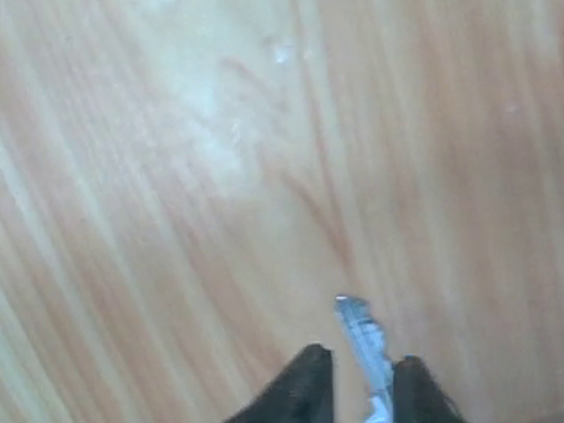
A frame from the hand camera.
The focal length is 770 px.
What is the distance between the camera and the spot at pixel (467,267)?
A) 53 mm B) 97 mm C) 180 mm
C
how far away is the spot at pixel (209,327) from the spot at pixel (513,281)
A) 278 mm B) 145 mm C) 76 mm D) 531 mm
C
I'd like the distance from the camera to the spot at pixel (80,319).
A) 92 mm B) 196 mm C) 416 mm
B
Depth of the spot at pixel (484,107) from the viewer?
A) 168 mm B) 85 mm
A
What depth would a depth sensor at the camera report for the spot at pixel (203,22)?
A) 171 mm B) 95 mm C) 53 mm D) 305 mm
A
